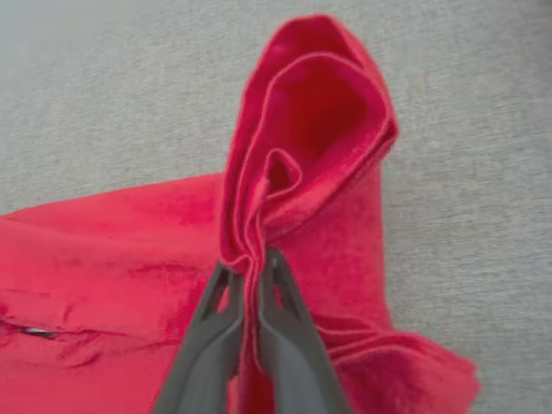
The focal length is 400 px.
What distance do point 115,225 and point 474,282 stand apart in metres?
0.162

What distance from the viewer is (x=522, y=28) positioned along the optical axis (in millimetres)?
190

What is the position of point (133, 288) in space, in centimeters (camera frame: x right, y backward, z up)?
(-6.6, -17.7, -3.8)

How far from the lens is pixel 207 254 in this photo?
6.54 inches

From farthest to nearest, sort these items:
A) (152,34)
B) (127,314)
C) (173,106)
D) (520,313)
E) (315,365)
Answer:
(152,34)
(173,106)
(127,314)
(520,313)
(315,365)

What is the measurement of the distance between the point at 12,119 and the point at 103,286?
185 millimetres

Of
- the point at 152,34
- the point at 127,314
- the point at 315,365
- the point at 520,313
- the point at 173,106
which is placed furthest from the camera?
the point at 152,34

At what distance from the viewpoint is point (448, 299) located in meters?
0.153

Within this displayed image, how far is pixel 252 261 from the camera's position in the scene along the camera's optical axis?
3.70 inches

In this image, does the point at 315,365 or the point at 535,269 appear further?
the point at 535,269

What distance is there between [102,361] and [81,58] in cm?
22.3

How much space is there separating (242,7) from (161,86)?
72mm

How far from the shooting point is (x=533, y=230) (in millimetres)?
154

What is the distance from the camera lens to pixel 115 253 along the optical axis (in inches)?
7.08

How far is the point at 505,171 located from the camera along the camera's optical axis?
0.541ft

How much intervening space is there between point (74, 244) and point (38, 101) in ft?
0.509

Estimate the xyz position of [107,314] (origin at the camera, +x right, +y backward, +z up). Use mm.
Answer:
(-78, -176, -50)

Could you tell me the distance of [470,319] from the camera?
149 mm

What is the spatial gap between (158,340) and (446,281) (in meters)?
0.121

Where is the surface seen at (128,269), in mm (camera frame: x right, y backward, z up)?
(-69, -180, -29)

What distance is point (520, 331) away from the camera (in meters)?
0.143

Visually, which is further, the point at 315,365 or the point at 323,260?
the point at 323,260
